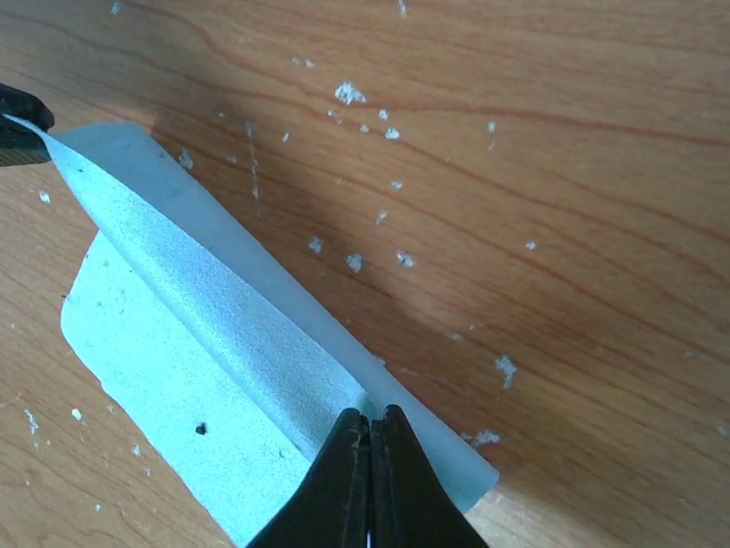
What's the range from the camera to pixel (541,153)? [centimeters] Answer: It's about 9.9 cm away.
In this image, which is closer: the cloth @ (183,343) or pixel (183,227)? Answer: Pixel (183,227) is closest.
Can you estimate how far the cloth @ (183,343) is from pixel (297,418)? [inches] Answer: The distance is about 2.3 in.
